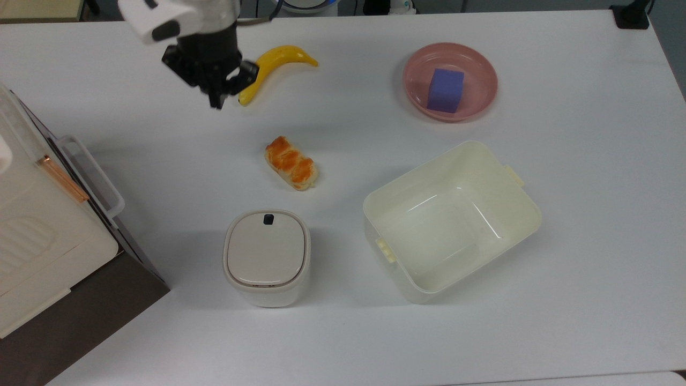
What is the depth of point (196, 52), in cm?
57.4
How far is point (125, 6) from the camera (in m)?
0.508
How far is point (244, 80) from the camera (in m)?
0.644
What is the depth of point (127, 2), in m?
0.508
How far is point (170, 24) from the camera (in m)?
0.508
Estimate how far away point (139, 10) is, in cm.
50.4
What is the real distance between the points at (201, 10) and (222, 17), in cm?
2.6
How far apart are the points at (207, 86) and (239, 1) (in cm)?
15.8
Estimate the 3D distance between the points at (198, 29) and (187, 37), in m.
0.030
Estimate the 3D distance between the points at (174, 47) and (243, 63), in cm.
9.3
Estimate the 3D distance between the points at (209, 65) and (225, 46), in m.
0.060
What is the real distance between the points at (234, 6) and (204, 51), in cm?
6.9
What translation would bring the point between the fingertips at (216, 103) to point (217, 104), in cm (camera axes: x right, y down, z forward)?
0.5, 0.5, -1.4
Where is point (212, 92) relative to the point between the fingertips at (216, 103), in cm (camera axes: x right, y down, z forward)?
0.2, -1.0, -3.1
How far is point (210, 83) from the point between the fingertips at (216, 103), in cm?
4.6
